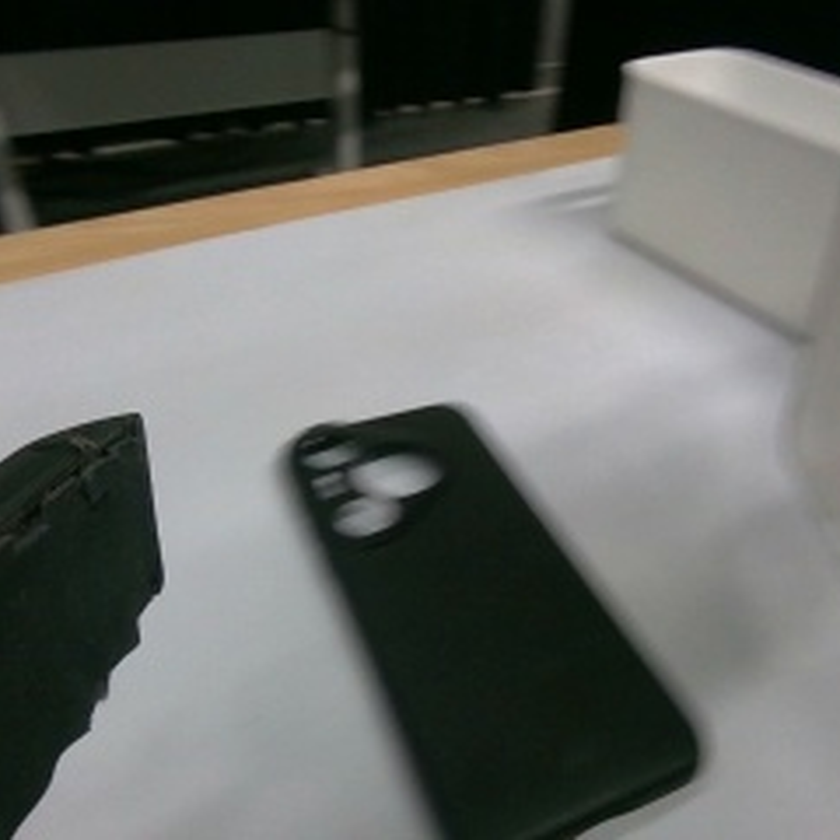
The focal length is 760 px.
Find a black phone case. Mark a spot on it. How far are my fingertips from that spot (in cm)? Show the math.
Where the fingertips would meet: pixel (523, 471), depth ≈ 11.4 cm
Black phone case: pixel (547, 733), depth ≈ 20.1 cm
Ahead = object depth − fingertip depth = 20.1 − 11.4 = 8.7 cm
Right of the fingertips ≈ 1.4 cm
Down from the fingertips ≈ 7.5 cm
Total distance = √(ahead² + right² + down²) = √(8.7² + 1.4² + 7.5²) = 11.6 cm
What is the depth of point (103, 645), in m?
0.077
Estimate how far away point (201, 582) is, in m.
0.242
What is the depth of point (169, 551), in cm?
25.1
